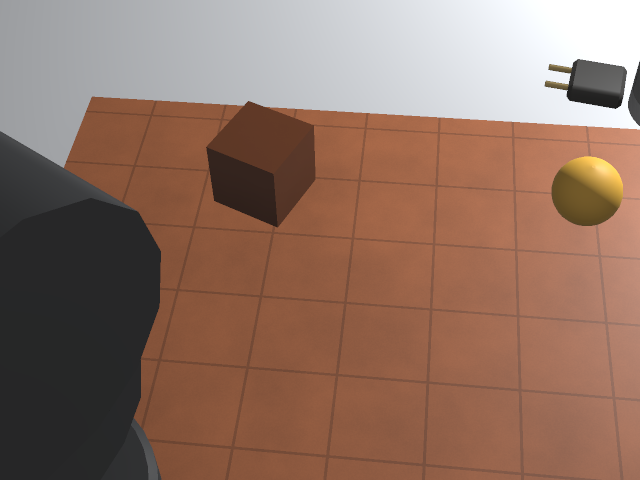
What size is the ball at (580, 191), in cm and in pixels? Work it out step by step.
True span ≈ 4.1 cm
Opposite edges: (551, 191), (622, 191)
Span in pixels = 622 − 551 = 71 px
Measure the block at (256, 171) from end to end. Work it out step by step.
True span ≈ 6.6 cm
Opposite edges: (240, 211), (281, 114)
Span in pixels = √((281 − 240)² + (211 − 114)²) = 105 px
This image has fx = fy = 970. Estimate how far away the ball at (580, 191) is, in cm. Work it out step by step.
Distance from the camera = focal length × true span / span in pixels = 970 × 4.1 / 71 = 56.0 cm
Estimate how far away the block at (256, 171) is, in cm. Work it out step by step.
Distance from the camera = focal length × true span / span in pixels = 970 × 6.6 / 105 = 61.0 cm
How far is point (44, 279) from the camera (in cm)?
24.9
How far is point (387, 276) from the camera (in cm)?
58.7
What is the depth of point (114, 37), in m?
0.747
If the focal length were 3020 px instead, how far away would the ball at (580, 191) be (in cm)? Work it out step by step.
Distance from the camera = focal length × true span / span in pixels = 3020 × 4.1 / 71 = 174.4 cm
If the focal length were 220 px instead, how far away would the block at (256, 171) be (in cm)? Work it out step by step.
Distance from the camera = focal length × true span / span in pixels = 220 × 6.6 / 105 = 13.8 cm
